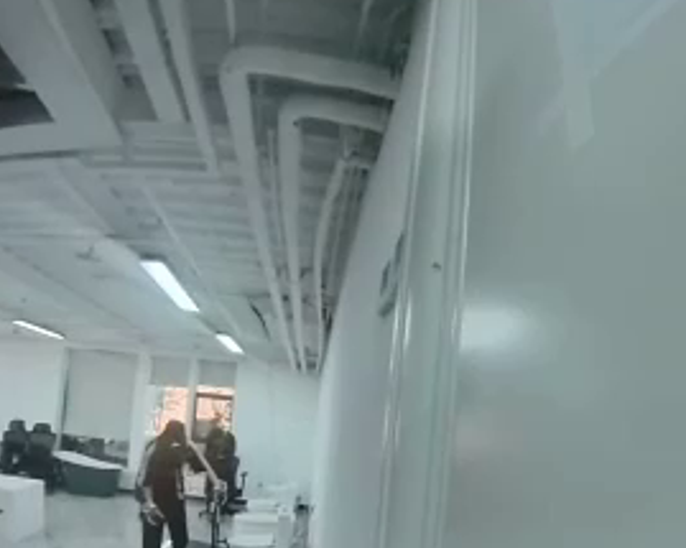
Report the depth value at the spot at column 131, row 115. Roughly is fine.
1.7 m

Length of the straight line joining the spot at column 161, row 358 and the spot at column 557, row 100? Roughly is fine.
4.4 m

From the camera, how far is the spot at column 123, row 126? Roughly is fine.
1.7 m

Order the spot at column 411, row 544 and the spot at column 557, row 100 by distance to the camera: which is closest?
The spot at column 557, row 100

The spot at column 131, row 115 is how far from the spot at column 317, row 95? Roughly is fine.
0.9 m

How much more depth does the spot at column 317, row 95 have than the spot at column 531, row 291? Roughly is fine.
1.1 m

Using depth, how far is the spot at column 123, row 126 from the spot at column 531, row 291? Roughly is fine.
1.9 m

Please report the distance between the lens and the spot at column 161, row 358. Roughly is fine.
4.0 m

